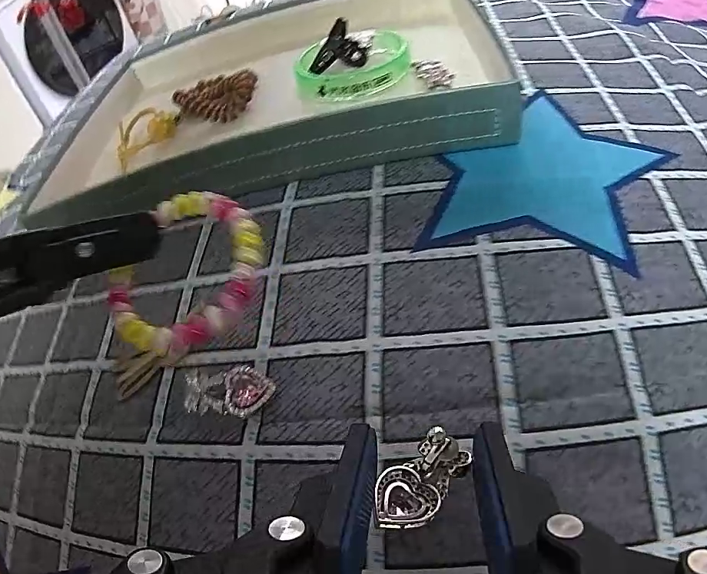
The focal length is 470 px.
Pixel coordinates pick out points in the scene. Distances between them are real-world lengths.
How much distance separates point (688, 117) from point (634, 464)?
0.657 feet

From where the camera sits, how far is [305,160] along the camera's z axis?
0.220 m

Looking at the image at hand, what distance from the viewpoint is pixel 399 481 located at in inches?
4.71

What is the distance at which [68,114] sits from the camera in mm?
424

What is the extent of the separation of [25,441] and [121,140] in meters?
0.210

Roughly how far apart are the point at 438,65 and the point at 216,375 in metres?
0.210

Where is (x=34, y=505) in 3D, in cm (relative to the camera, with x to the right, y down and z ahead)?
(-14.6, 9.0, 15.7)

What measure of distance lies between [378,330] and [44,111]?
1.602 meters

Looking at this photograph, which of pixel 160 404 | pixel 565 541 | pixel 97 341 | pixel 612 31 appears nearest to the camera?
pixel 565 541

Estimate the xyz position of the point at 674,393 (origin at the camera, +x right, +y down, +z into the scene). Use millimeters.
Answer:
(103, 34, 124)

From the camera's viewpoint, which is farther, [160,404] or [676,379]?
[160,404]

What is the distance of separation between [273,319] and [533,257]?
4.06 inches

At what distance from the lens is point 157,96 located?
35.8 centimetres

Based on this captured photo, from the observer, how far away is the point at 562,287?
0.522ft

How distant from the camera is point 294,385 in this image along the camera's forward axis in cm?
16.2

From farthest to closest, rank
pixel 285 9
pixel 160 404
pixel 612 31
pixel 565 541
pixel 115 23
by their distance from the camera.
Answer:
pixel 115 23
pixel 285 9
pixel 612 31
pixel 160 404
pixel 565 541

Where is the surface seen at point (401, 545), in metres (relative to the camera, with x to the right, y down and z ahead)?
(0.012, 0.074, 0.121)

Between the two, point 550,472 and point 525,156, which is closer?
point 550,472

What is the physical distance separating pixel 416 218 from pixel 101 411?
158 mm

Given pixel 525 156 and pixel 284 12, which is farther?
pixel 284 12

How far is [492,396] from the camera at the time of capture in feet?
0.465

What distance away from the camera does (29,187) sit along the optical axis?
0.346 metres

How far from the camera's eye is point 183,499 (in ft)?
0.478
